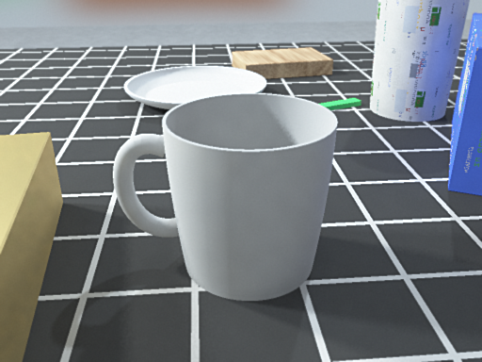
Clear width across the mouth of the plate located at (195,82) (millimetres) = 147
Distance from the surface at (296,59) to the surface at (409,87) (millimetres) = 197
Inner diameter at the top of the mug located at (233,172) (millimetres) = 80
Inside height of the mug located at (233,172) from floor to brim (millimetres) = 76
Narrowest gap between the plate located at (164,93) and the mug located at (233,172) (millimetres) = 196
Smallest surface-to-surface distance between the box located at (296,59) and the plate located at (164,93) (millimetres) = 13
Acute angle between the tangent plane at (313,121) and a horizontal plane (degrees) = 89
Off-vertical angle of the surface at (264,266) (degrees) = 7
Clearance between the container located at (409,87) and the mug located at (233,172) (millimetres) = 228
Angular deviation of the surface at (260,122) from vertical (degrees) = 3
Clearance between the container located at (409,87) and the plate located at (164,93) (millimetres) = 109
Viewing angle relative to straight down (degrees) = 64
